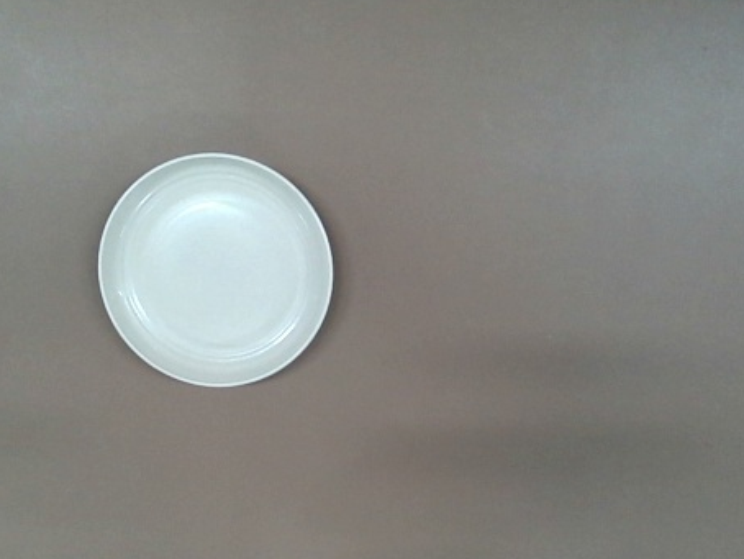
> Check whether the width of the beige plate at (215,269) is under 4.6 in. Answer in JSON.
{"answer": false}
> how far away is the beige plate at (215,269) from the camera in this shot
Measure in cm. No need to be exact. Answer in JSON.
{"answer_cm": 56}
